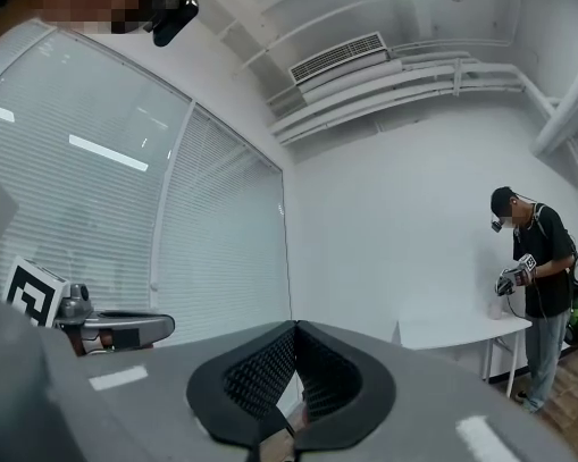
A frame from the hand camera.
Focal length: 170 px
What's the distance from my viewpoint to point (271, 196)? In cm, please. 143.4 cm
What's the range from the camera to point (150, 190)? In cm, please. 62.5 cm
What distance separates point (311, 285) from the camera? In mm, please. 1485 mm
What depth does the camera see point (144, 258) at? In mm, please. 562 mm
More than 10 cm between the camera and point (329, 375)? no
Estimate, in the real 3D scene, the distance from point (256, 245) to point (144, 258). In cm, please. 68.9 cm
